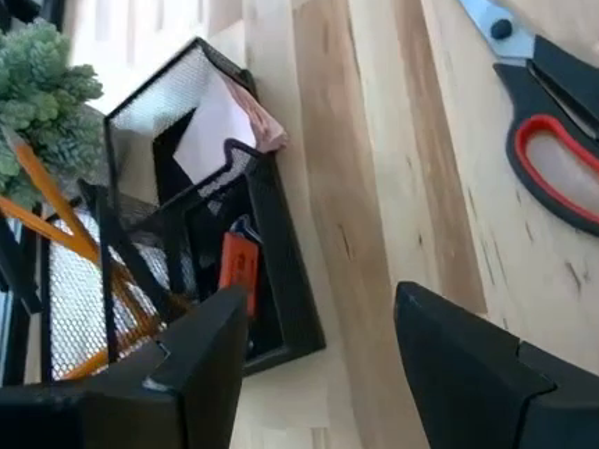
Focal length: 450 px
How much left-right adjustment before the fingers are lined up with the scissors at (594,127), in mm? Right: 124 mm.
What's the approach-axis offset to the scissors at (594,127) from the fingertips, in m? Roughly 0.104 m.
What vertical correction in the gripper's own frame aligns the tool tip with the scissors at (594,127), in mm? Up: 30 mm.
